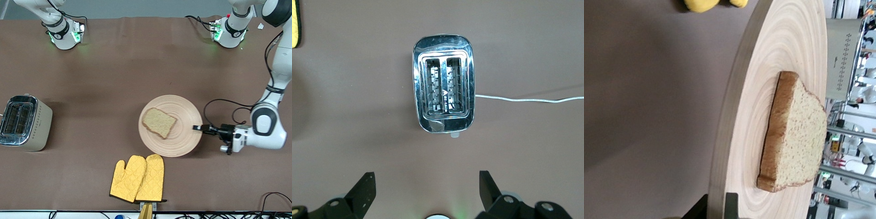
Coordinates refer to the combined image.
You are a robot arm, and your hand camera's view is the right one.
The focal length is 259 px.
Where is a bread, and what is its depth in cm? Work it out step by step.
Pixel: (797, 133)
Endpoints: (784, 188), (805, 87)
Size in pixels = sqrt((805 - 784)^2 + (188 - 87)^2) = 103 px
Real size: about 9.7 cm
Distance from the camera = focal length * real size / size in pixels = 259 * 9.7 / 103 = 24.4 cm
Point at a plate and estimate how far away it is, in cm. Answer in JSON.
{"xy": [784, 57], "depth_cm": 22.2}
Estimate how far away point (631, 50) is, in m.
0.232
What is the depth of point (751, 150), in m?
0.208
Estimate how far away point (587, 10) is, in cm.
18.9
